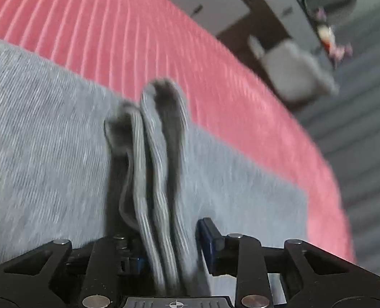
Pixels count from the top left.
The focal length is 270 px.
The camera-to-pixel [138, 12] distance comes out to 26 cm.
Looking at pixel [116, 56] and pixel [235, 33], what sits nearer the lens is pixel [116, 56].
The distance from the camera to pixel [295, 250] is 9 cm.
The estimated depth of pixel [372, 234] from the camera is 124 cm.
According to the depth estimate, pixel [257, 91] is 51 cm from the camera.
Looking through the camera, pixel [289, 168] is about 46 cm away.
